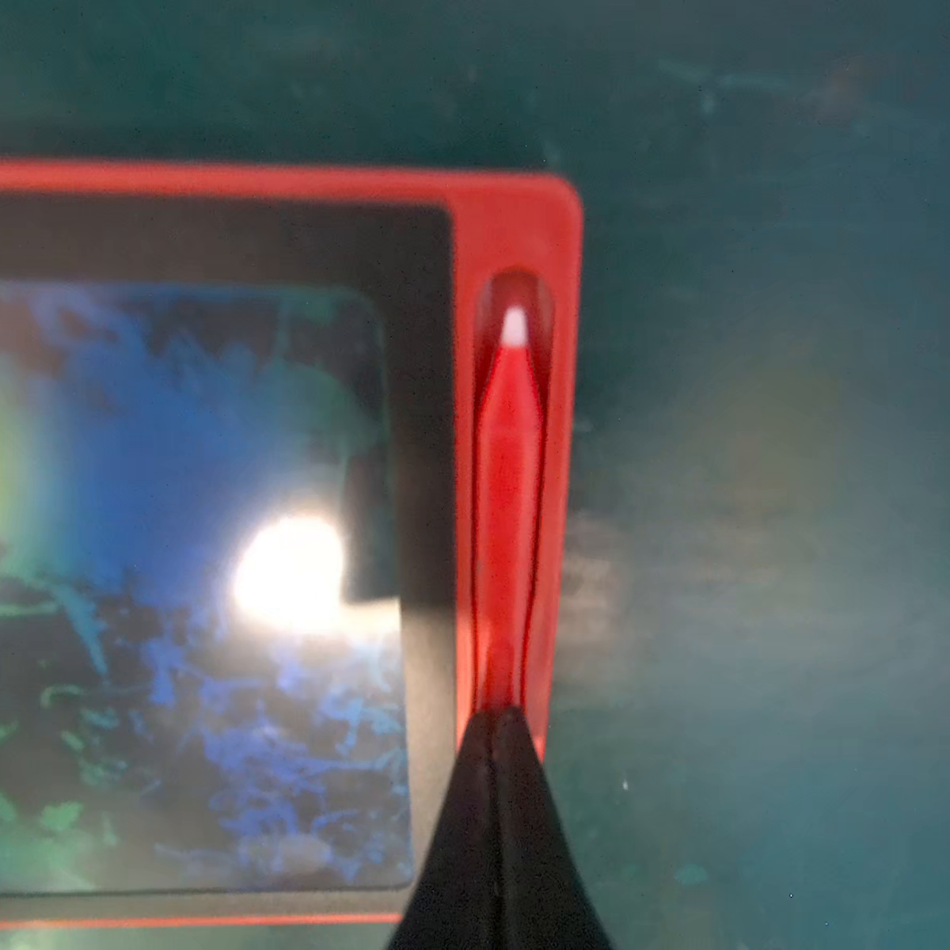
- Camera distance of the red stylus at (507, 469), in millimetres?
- Roughly 74 mm from the viewpoint.
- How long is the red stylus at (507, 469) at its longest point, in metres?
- Probably 0.061 m.
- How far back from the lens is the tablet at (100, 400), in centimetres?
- Approximately 7.2 cm.
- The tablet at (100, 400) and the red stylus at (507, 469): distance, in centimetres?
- The distance is about 5.6 cm.
